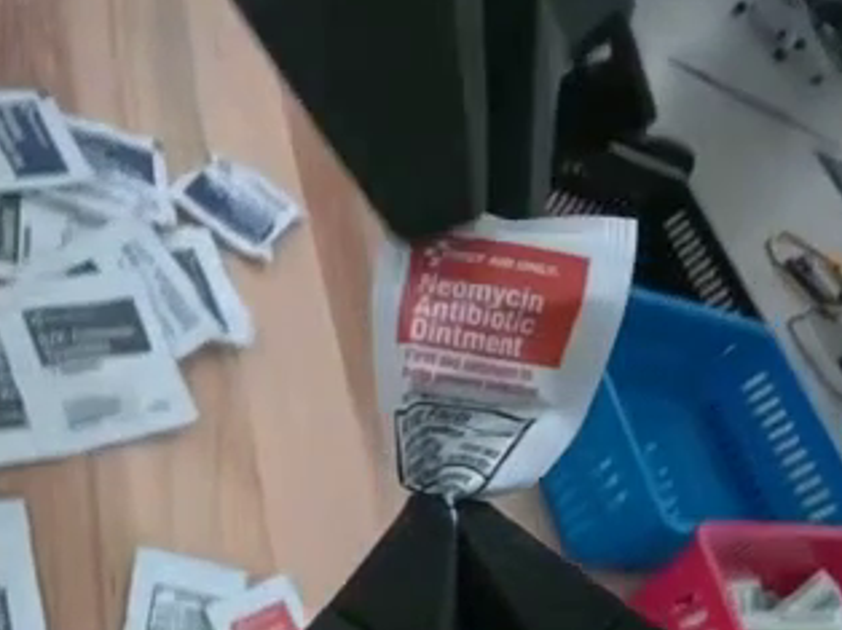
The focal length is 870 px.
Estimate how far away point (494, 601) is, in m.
0.080
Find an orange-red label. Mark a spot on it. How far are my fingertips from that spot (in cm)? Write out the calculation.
Where the fingertips would meet: pixel (452, 531), depth ≈ 10.9 cm
Orange-red label: pixel (489, 290), depth ≈ 11.2 cm
Ahead = object depth - fingertip depth = 11.2 - 10.9 = 0.3 cm
Right of the fingertips ≈ 0.5 cm
Down from the fingertips ≈ -3.0 cm
Total distance = sqrt(ahead^2 + right^2 + down^2) = sqrt(0.3^2 + 0.5^2 + (-3.0)^2) = 3.1 cm
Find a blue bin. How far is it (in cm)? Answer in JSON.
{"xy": [703, 446], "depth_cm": 43.4}
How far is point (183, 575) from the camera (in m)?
0.249
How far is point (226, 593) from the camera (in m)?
0.253
